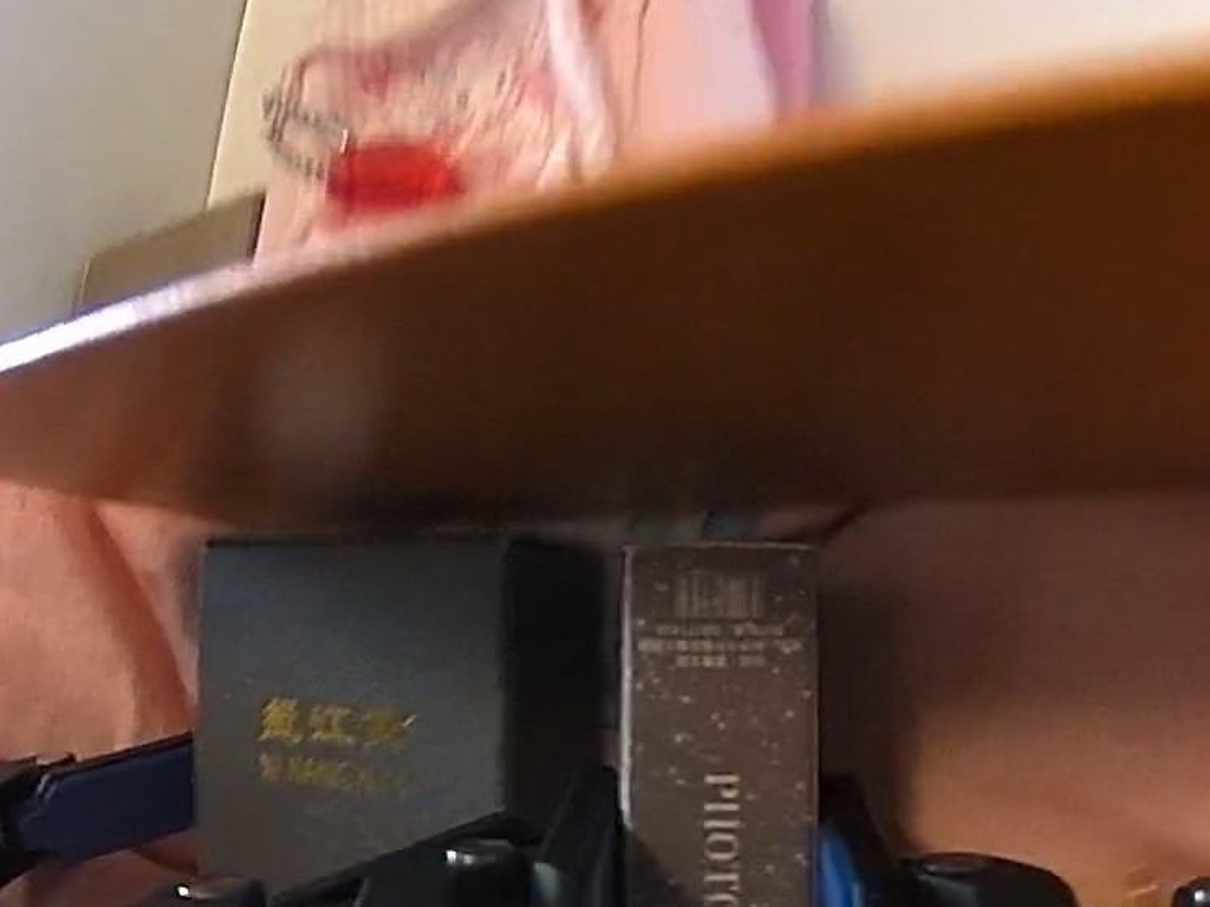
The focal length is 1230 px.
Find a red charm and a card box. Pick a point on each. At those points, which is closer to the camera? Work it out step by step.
Red charm: at (394, 174), depth: about 17.5 cm
Card box: at (724, 819), depth: about 12.1 cm
Compare the depths: 12.1 < 17.5
Answer: card box
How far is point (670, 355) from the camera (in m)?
0.120
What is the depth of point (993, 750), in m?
0.178
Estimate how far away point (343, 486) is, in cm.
19.0
